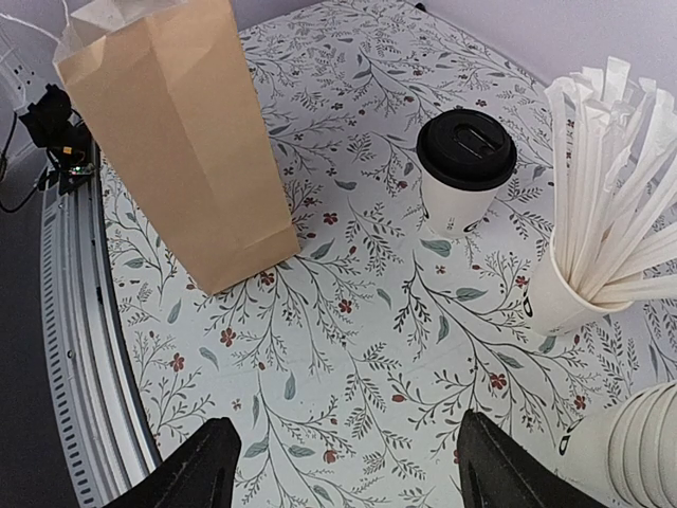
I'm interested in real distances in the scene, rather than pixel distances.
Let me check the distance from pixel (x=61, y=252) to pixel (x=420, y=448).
53.6 centimeters
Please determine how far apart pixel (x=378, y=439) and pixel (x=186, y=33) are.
33.0 centimeters
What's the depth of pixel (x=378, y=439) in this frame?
28.3 centimeters
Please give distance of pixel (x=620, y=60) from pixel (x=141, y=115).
28.4 centimeters
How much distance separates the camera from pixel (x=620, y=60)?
14.3 centimeters
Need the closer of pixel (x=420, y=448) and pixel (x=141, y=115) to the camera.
pixel (x=141, y=115)
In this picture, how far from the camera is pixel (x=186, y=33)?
16.2 centimeters
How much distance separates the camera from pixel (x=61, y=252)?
42.9 centimeters
